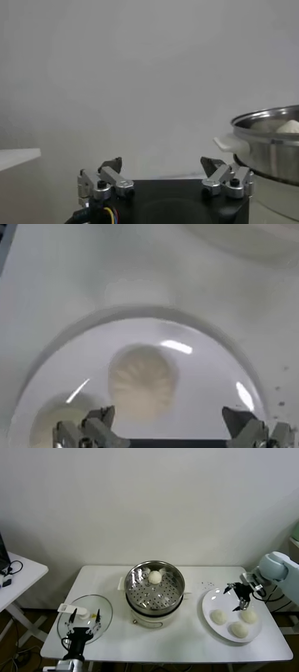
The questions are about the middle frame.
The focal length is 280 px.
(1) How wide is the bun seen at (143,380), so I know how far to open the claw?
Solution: 3.4 inches
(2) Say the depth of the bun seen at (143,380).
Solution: 14.3 inches
